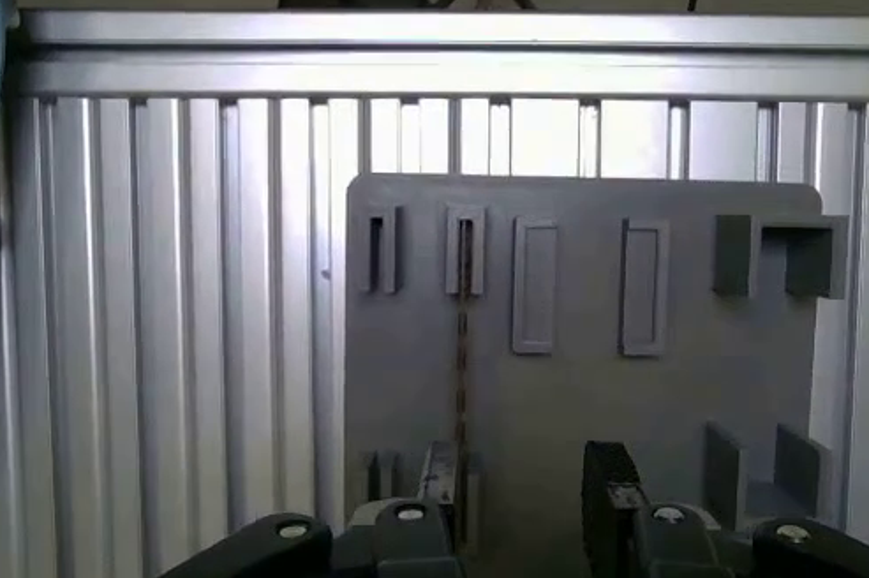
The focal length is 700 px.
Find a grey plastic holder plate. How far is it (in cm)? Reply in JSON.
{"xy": [605, 337], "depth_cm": 30.4}
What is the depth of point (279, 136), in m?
0.306
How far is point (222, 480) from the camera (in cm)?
31.5
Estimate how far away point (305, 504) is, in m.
0.316
